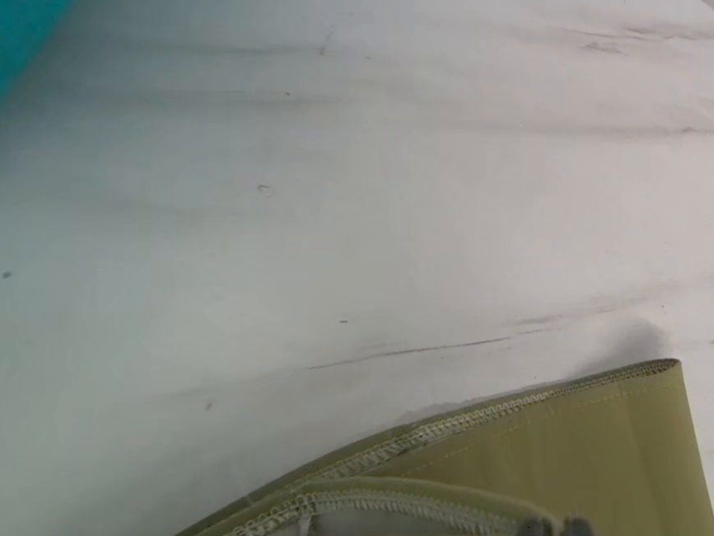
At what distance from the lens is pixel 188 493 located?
0.744 feet

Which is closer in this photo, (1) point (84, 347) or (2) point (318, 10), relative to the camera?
(1) point (84, 347)

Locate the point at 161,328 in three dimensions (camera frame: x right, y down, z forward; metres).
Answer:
(-0.064, 0.019, 0.233)

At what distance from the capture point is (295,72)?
25.4 cm

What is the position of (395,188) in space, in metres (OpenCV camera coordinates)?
(0.019, -0.033, 0.253)

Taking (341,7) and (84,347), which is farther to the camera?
(341,7)

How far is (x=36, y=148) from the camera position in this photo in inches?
9.30

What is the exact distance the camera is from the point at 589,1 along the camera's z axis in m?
0.287

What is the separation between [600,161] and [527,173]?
4.6cm

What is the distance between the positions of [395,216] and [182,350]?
3.61 inches

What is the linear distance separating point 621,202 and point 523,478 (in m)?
0.140

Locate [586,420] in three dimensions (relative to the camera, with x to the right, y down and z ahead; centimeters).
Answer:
(10.4, 6.7, 24.0)

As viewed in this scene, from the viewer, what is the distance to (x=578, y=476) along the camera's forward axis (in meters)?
0.237

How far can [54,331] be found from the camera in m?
0.229

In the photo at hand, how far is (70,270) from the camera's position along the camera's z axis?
0.762 ft

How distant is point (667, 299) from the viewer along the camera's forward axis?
0.872 feet

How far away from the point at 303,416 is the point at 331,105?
121 mm

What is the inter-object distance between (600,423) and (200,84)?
0.714 feet

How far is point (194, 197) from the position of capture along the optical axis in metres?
0.241

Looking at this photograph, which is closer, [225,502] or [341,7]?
[225,502]

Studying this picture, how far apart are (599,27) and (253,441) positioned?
258 mm
